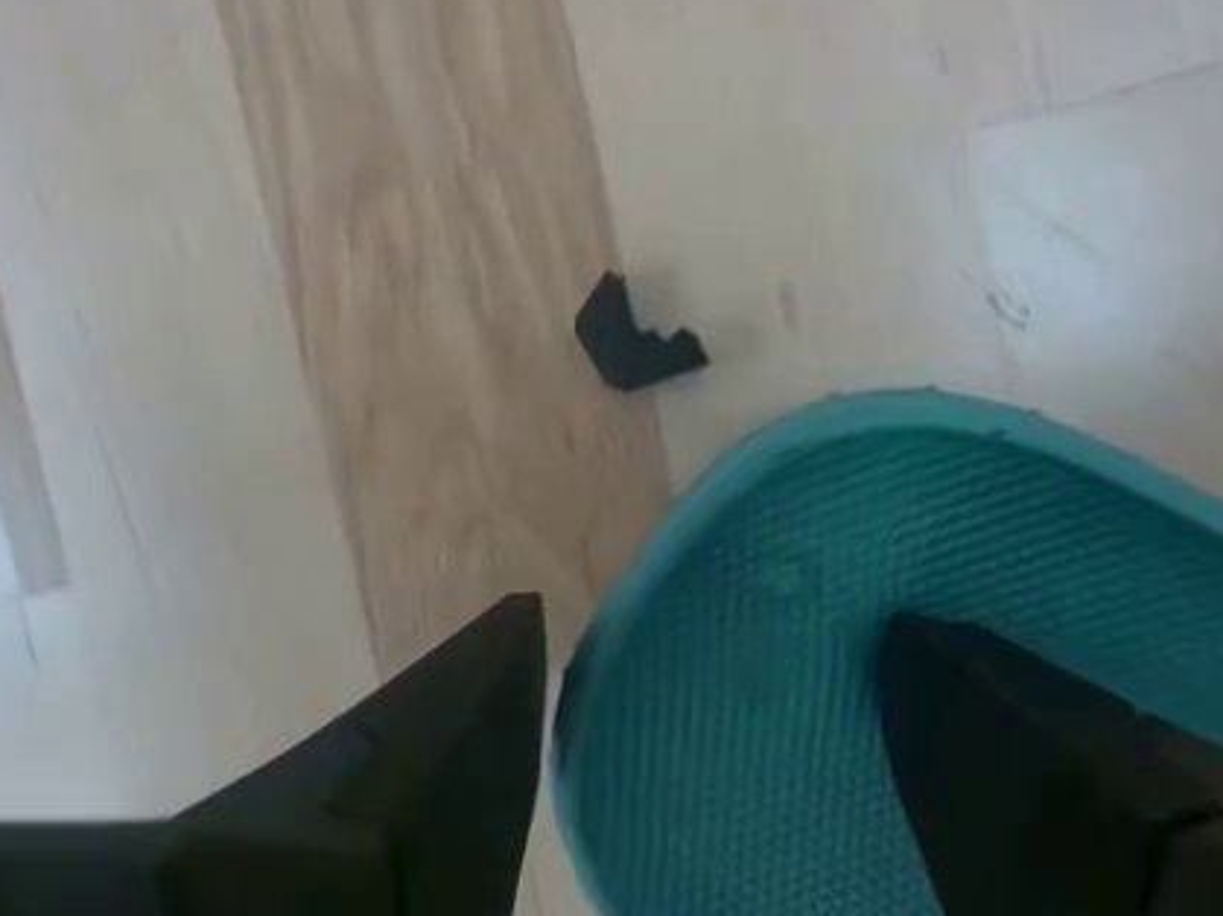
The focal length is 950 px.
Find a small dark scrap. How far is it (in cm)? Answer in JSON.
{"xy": [637, 357], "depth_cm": 10.1}
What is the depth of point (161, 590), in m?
0.111
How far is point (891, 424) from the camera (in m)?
0.098
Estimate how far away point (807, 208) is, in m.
0.097
